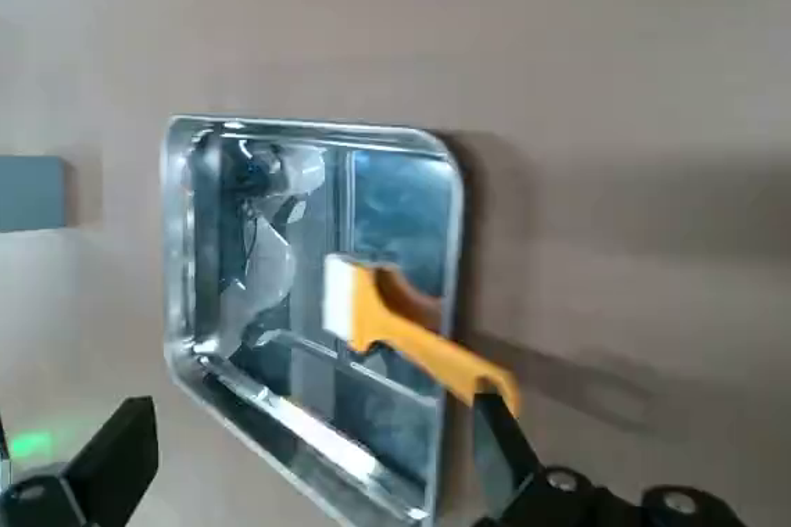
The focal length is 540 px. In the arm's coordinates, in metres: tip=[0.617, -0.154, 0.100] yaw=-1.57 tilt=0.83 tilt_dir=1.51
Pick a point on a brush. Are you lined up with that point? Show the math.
Brush: at (369, 303)
Where the gripper would land, going straight down: (508, 326)
Error right in the image ≈ -0.071 m
Error up in the image ≈ 0.000 m
Image right, in the arm's axes = (cos(yaw), sin(yaw)) = (cos(-1.57), sin(-1.57)) = (0.001, -1.000)
Image up, in the arm's axes = (-sin(yaw), cos(yaw)) = (1.000, 0.001)
Move = error right × image right + error up × image up = -0.071 × (0.001, -1.000) + 0.000 × (1.000, 0.001) = (0.000, 0.071) m
Target = tip + move = (0.617, -0.154) + (0.000, 0.071) = (0.617, -0.083) m
Length of the move = √(0.000² + 0.071²) = 0.071 m
Lined up (within 0.02 m)? 0.071 ≥ 0.02, so no
